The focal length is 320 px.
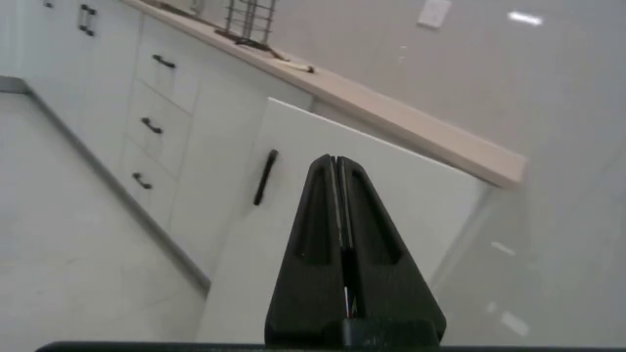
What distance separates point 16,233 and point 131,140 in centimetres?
48.1

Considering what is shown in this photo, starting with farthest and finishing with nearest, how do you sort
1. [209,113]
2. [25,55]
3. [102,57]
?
[25,55], [102,57], [209,113]

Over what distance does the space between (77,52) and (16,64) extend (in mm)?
648

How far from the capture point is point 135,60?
1.118 meters

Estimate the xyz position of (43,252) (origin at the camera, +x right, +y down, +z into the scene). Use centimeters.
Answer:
(-88.6, 25.4, 103.8)

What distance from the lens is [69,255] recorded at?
1.063 metres

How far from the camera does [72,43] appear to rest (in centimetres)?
139.2

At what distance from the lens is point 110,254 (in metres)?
1.132

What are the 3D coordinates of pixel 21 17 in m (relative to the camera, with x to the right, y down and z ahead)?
(-1.501, -0.820, 1.625)

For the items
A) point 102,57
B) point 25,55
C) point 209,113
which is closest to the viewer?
point 209,113

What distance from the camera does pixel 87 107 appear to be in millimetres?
1373

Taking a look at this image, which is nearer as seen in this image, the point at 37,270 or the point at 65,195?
the point at 37,270

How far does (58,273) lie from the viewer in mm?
992

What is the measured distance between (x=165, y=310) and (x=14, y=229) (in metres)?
0.611

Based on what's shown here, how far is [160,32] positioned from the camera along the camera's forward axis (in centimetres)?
101.7

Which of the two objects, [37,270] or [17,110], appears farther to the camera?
[17,110]

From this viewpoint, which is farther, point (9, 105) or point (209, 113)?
point (9, 105)

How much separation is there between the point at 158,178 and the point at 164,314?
0.442 m

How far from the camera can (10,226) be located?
1.088 metres

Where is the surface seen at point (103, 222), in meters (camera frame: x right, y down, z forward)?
(-0.837, 0.187, 1.264)

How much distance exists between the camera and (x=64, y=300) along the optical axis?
918 millimetres

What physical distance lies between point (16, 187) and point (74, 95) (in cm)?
45.8

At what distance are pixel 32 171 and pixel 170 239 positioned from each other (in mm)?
843
